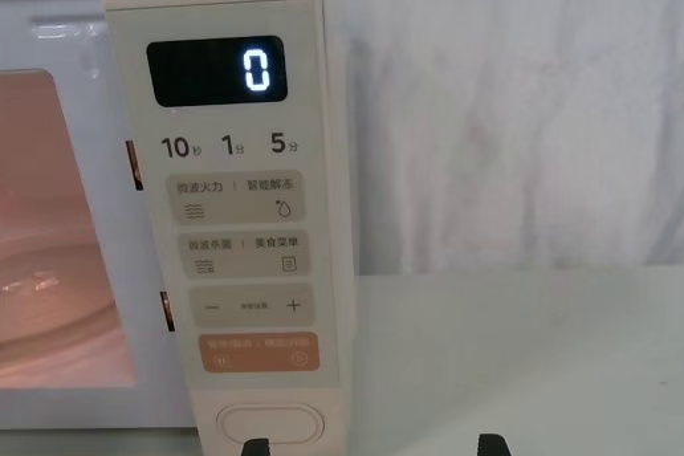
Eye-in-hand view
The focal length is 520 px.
- Quick check: width of the display at x=231, y=69?
- approx. 0.024 m
- What length does the display at x=231, y=69 have?
- approx. 0.051 m
- Which one is deeper in the image, the display at x=231, y=69 or the cream oval button?
- the cream oval button
